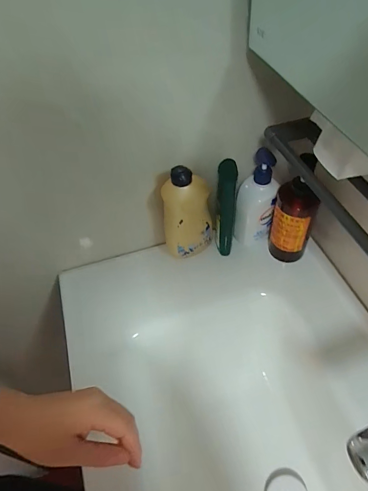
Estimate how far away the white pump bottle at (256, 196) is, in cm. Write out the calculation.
Edges: (267, 147), (245, 245)
Real size ≈ 18.1 cm
Size in pixels = √((267 − 245)² + (245 − 147)²) = 100 px
Focal length ≈ 340 px
Depth = focal length × real size ÷ size in pixels = 340 × 18.1 ÷ 100 = 61.5 cm
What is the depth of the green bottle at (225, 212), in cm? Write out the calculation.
Edges: (228, 158), (224, 256)
Real size ≈ 17.3 cm
Size in pixels = √((228 − 224)² + (256 − 158)²) = 98 px
Depth = focal length × real size ÷ size in pixels = 340 × 17.3 ÷ 98 = 60.0 cm
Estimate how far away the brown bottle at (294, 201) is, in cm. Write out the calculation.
Edges: (312, 153), (278, 260)
Real size ≈ 19.5 cm
Size in pixels = √((312 − 278)² + (260 − 153)²) = 112 px
Depth = focal length × real size ÷ size in pixels = 340 × 19.5 ÷ 112 = 59.2 cm
